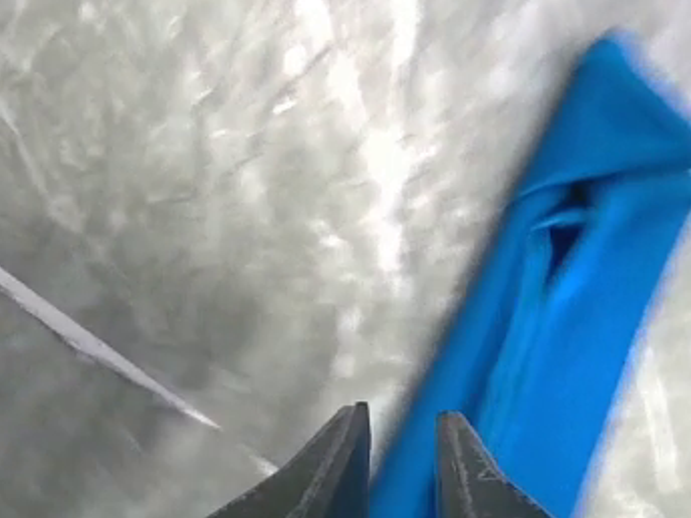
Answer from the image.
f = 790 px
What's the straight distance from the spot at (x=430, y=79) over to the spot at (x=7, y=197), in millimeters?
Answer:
Somewhere around 117 mm.
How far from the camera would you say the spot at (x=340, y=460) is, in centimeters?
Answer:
11.1 cm or so.
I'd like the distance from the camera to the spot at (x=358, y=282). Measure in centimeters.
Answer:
The depth is 20.2 cm.
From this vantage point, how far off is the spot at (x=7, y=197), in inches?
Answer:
Roughly 5.7 in.
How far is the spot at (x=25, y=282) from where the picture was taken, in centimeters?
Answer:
Looks like 14.8 cm.
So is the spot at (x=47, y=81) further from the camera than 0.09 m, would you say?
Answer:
Yes
